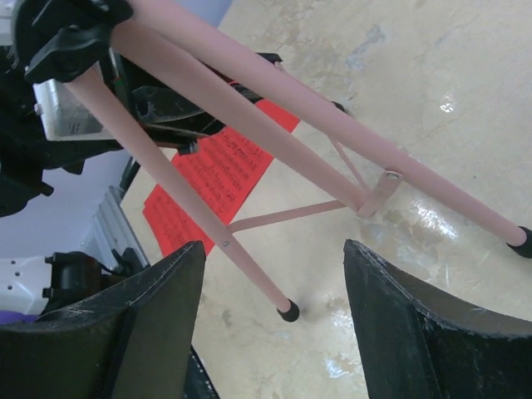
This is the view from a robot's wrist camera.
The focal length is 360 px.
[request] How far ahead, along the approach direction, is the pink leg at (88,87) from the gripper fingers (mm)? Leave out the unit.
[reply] 59
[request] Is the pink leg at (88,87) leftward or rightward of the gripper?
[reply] left
